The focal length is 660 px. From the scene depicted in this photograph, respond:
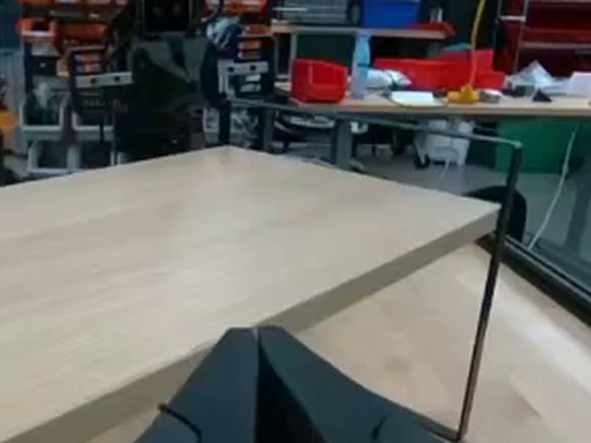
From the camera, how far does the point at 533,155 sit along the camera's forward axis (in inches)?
188.82

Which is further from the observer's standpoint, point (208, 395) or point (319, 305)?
point (319, 305)

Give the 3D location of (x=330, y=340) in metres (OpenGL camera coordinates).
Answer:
(0.025, -0.092, -0.516)

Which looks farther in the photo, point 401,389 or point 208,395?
point 401,389

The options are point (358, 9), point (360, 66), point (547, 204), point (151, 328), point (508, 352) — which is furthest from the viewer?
point (358, 9)

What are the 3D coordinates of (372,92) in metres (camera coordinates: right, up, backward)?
(0.281, 0.490, -2.598)

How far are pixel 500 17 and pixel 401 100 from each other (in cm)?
298.6

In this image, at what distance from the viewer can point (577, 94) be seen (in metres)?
2.943

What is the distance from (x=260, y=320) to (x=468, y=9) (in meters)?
5.229

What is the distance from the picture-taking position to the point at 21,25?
7.238 feet

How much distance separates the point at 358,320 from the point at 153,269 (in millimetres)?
332

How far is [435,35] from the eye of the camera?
473.0 centimetres

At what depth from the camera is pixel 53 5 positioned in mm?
2187

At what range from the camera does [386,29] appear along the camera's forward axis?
4.713 metres

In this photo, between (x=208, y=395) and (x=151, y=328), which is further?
(x=151, y=328)

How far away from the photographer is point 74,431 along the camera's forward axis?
156 millimetres

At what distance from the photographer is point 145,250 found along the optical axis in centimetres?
26.3

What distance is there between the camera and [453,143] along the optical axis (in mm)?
5046

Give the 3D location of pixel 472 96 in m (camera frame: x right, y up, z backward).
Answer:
(0.637, 0.459, -2.572)

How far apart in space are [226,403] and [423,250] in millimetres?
232

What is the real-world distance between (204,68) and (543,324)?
1.157ft

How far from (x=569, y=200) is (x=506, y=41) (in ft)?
5.602

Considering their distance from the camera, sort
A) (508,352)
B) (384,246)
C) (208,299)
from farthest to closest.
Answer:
(508,352)
(384,246)
(208,299)
